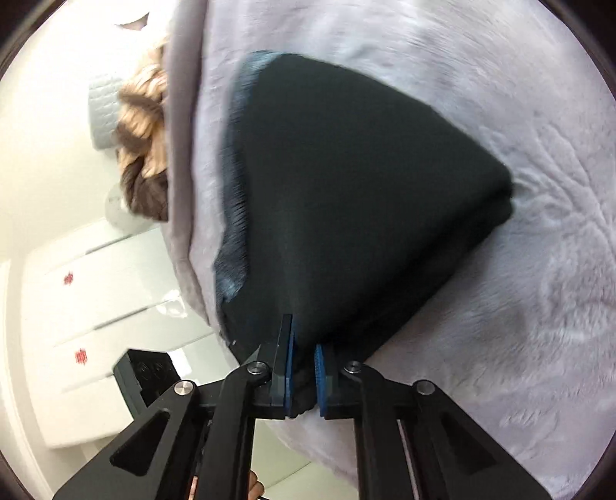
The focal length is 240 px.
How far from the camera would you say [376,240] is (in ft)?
0.258

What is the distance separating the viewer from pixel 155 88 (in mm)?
308

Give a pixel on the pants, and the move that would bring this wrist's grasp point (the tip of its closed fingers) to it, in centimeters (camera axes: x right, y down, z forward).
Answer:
(347, 192), offset (1.5, -6.1, -4.7)

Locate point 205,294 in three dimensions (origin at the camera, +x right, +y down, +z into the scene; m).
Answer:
(-0.247, 0.089, 0.548)

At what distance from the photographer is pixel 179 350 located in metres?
1.380

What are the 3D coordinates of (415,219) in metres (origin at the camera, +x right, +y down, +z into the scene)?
(0.035, -0.013, 0.068)

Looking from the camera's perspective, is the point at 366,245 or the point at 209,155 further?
the point at 209,155

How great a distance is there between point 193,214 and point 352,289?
39.7 centimetres

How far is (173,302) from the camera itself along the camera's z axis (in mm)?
1537

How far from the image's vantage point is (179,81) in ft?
0.655

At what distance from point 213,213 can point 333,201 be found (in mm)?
218

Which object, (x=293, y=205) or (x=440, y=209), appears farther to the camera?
(x=293, y=205)

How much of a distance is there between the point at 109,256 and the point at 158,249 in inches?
18.41

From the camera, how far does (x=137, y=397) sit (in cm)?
14.1

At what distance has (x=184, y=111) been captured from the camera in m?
0.239

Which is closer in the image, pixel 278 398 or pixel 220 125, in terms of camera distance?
pixel 278 398

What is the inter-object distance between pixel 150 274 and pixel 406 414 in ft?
6.389

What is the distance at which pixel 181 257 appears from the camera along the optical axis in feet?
1.688
